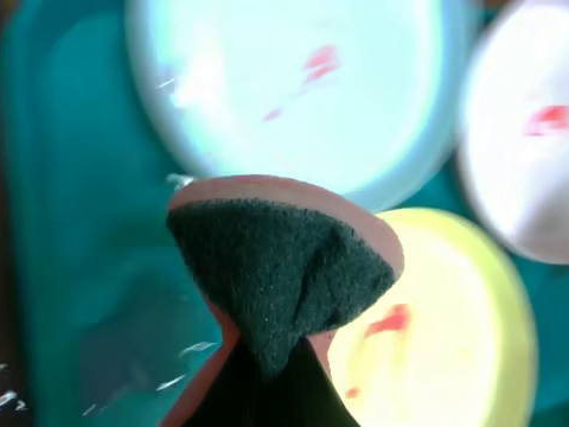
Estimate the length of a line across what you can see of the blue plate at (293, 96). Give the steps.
True span ≈ 17.5 cm
Opposite edges: (144, 105), (455, 105)
Span in pixels = 455 − 144 = 311 px
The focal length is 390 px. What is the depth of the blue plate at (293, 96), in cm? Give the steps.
Depth = focal length × true span / span in pixels = 390 × 17.5 / 311 = 21.9 cm
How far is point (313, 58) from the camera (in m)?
0.203
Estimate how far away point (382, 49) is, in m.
0.215
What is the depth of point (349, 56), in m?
0.209
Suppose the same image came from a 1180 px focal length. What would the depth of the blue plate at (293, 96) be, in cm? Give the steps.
Depth = focal length × true span / span in pixels = 1180 × 17.5 / 311 = 66.4 cm
